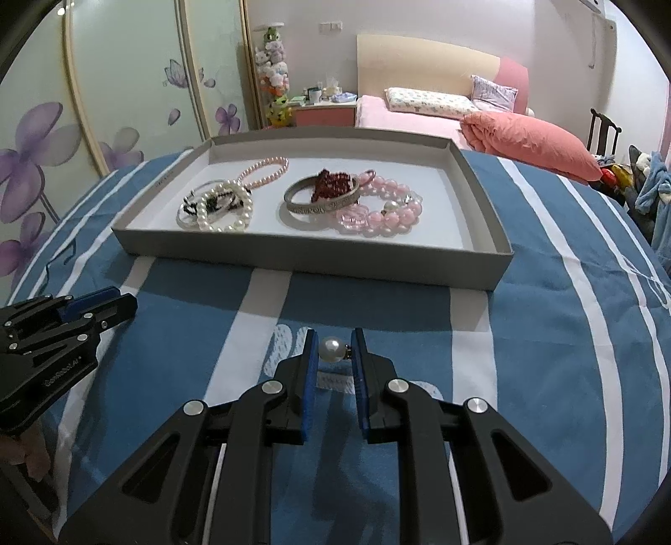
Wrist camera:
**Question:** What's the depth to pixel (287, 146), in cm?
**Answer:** 29.9 cm

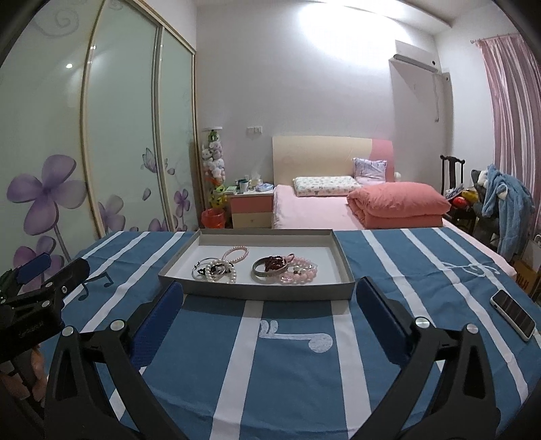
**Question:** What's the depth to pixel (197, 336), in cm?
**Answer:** 23.9 cm

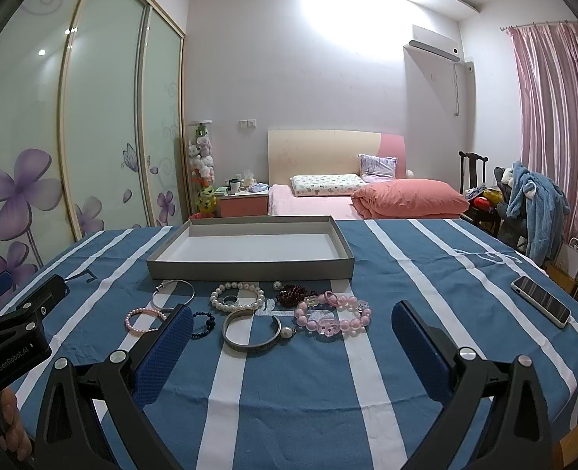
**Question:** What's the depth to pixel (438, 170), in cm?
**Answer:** 246.7 cm

